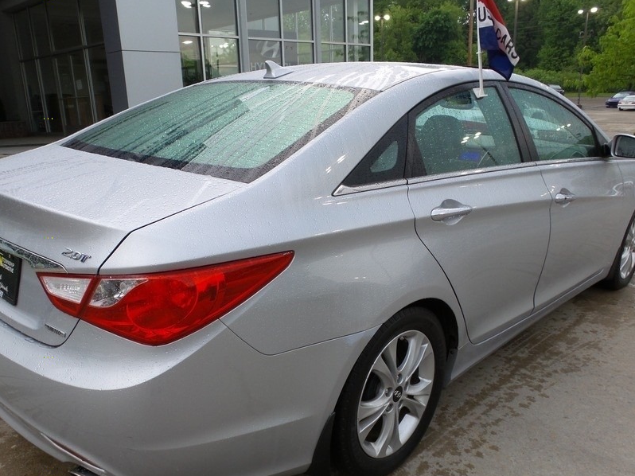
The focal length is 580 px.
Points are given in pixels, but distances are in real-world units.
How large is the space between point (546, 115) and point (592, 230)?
2.52 ft

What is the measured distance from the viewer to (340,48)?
17982 millimetres

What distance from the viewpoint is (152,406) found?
157 cm

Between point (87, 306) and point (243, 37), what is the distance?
1450 centimetres

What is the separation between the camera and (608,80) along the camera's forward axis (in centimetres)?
1552

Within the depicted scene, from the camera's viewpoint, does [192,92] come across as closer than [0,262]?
No

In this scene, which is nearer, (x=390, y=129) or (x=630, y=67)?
(x=390, y=129)

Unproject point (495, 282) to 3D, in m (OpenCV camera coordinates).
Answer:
(0.82, 0.21, 2.72)

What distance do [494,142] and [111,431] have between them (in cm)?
216

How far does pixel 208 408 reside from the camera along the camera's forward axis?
1645 mm

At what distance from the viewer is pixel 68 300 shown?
1.66 meters

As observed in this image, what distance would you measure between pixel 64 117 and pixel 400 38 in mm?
56869

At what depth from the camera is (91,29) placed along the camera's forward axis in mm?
14806

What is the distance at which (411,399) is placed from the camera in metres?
2.38

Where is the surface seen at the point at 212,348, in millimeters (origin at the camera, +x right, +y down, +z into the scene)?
(-295, 308, 1610)

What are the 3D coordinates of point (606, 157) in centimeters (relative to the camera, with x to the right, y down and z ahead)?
(180, -50, 375)

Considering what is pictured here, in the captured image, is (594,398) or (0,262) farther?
(594,398)

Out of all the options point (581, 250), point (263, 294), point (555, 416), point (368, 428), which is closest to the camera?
point (263, 294)

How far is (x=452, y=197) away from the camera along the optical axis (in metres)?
2.44

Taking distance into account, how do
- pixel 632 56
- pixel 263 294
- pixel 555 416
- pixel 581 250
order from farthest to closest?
pixel 632 56
pixel 581 250
pixel 555 416
pixel 263 294

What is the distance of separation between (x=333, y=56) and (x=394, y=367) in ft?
54.9

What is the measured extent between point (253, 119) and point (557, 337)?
2529 mm

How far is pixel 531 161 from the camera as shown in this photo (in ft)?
10.1
